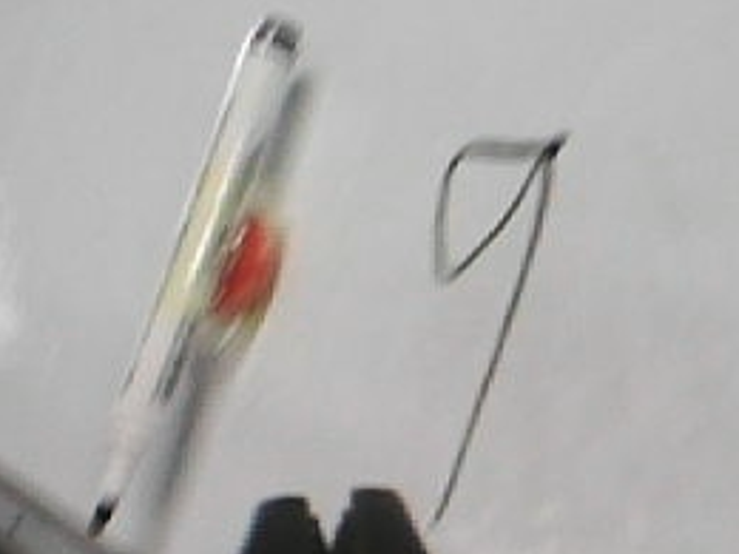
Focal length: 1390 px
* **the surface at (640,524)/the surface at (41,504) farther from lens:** the surface at (41,504)
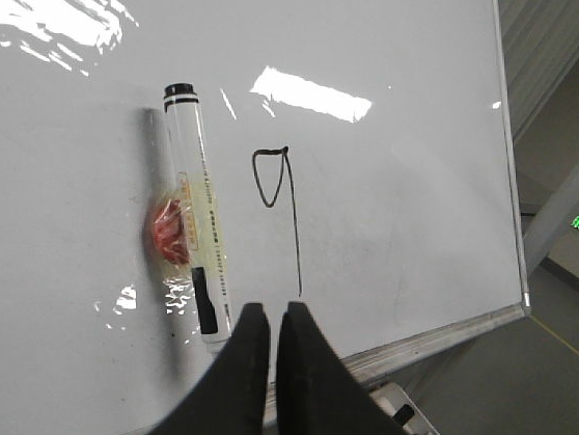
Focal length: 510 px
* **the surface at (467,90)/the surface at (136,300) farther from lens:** the surface at (467,90)
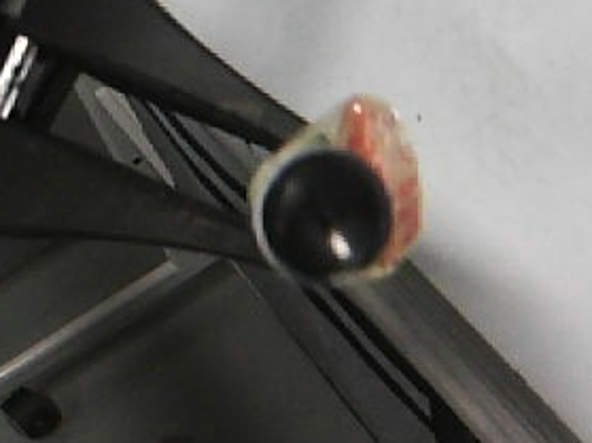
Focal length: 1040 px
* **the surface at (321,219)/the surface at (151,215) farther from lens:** the surface at (151,215)
